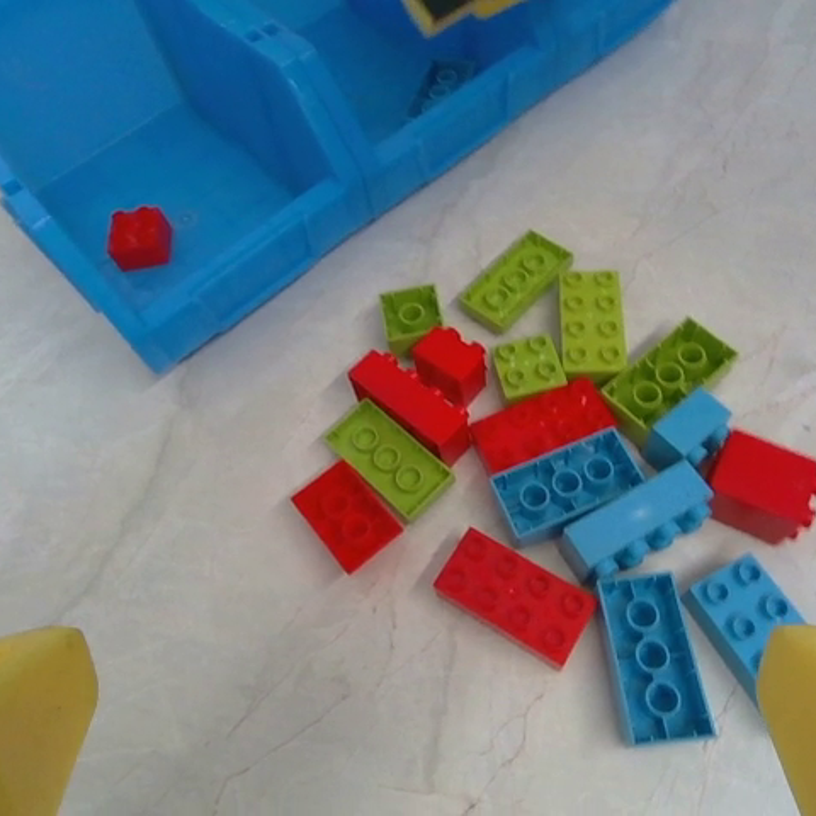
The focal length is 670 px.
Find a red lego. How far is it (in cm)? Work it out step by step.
Pixel: (492, 582)
Edges: (451, 557), (580, 634)
Apparent size = sqrt((580 - 451)**2 + (634 - 557)**2) = 150 px
True size ~ 6.2 cm
Distance from the camera = focal length * true size / apparent size = 670 * 6.2 / 150 = 27.7 cm
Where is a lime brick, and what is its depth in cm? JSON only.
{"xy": [408, 476], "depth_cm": 32.6}
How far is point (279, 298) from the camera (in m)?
0.401
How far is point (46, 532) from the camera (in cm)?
34.5
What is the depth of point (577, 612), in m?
0.274
